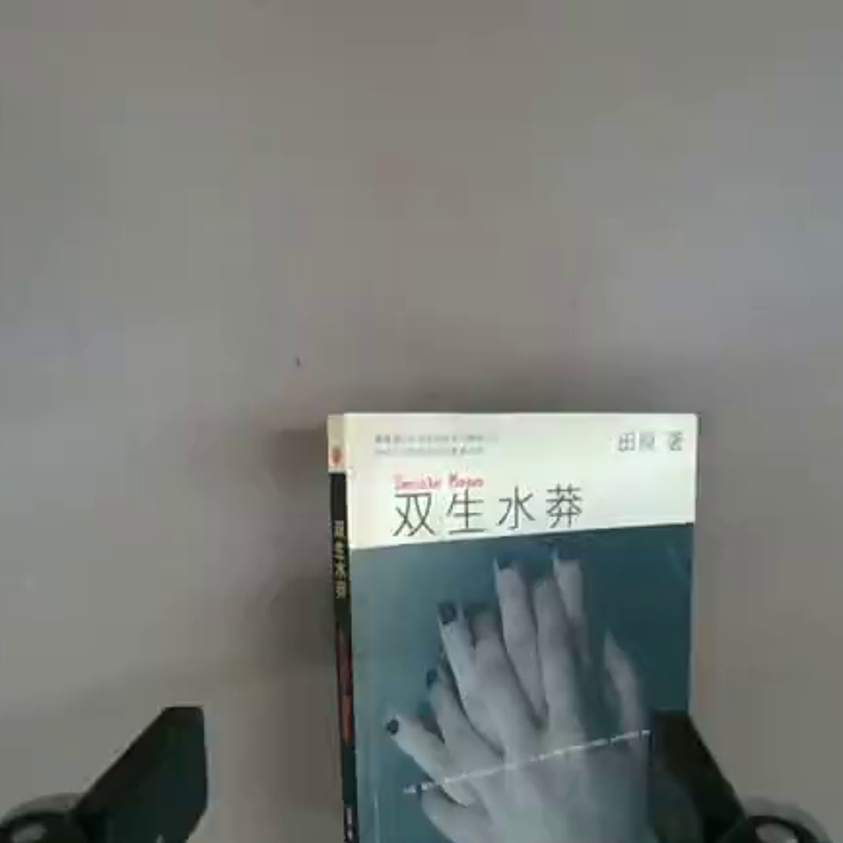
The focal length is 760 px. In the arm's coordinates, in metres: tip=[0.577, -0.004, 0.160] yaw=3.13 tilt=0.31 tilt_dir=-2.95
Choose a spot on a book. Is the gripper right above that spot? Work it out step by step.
Book: pixel (513, 548)
Going straight down, the gripper lands at: (352, 595)
Error right in the image ≈ 0.068 m
Error up in the image ≈ 0.012 m
Image right, in the arm's axes = (cos(yaw), sin(yaw)) = (cos(3.13), sin(3.13)) = (-1.000, 0.012)
Image up, in the arm's axes = (-sin(yaw), cos(yaw)) = (-0.012, -1.000)
Move = error right × image right + error up × image up = 0.068 × (-1.000, 0.012) + 0.012 × (-0.012, -1.000) = (-0.068, -0.011) m
New position = tip + move = (0.577, -0.004) + (-0.068, -0.011) = (0.509, -0.015) m
Distance to move = √((-0.068)² + (-0.011)²) = 0.069 m
Lined up (within 0.02 m)? 0.069 ≥ 0.02, so no
